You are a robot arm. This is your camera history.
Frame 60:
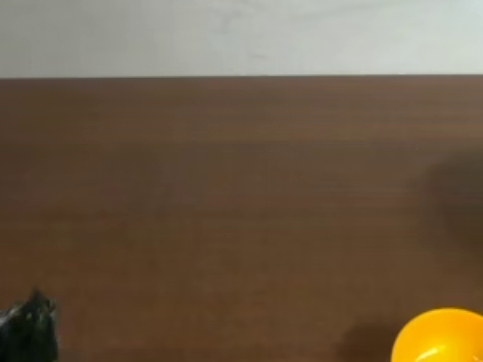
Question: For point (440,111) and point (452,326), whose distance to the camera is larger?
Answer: point (440,111)

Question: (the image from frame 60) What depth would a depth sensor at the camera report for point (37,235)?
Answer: 40.7 centimetres

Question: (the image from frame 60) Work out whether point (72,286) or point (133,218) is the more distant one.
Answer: point (133,218)

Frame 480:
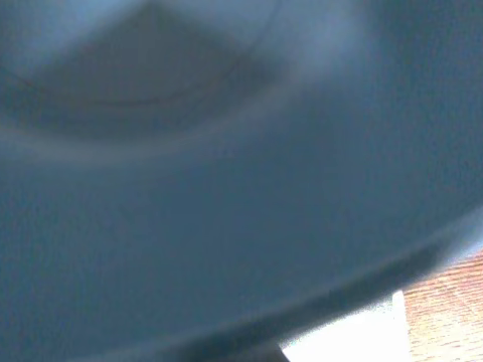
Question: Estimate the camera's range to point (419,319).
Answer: 13.2 centimetres

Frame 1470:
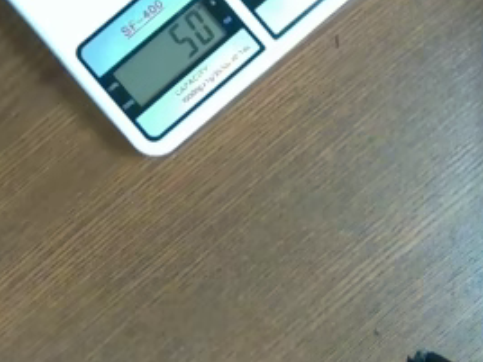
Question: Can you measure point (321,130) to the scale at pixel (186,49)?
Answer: 7.5 centimetres

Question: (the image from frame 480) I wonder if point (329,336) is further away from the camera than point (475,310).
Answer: no

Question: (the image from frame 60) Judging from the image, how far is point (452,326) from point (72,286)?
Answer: 23.2 centimetres

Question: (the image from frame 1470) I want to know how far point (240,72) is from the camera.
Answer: 27.0 centimetres

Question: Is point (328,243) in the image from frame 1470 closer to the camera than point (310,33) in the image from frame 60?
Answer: yes

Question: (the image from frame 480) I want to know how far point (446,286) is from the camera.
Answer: 13.6 centimetres

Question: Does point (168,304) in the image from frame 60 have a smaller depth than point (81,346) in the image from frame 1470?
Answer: no

